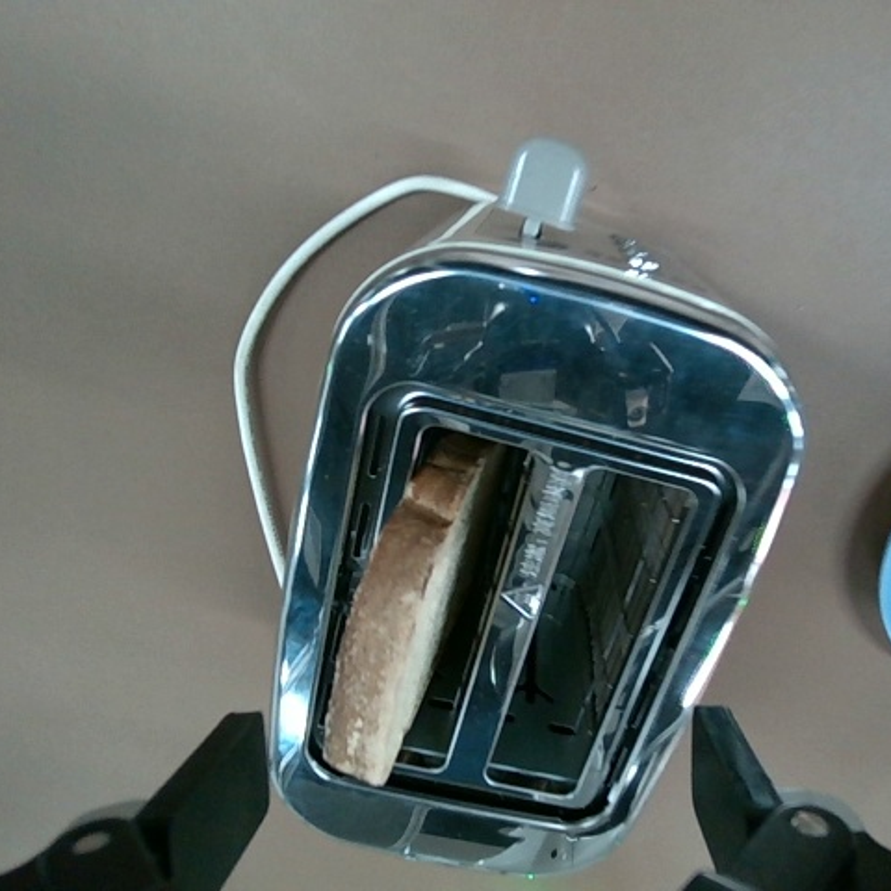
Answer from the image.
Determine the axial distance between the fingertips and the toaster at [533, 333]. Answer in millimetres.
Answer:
About 49 mm.
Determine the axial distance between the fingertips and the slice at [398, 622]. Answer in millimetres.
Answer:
About 34 mm.
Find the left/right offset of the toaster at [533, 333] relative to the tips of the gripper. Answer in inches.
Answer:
0.5 in right.
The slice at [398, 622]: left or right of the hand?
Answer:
Left.
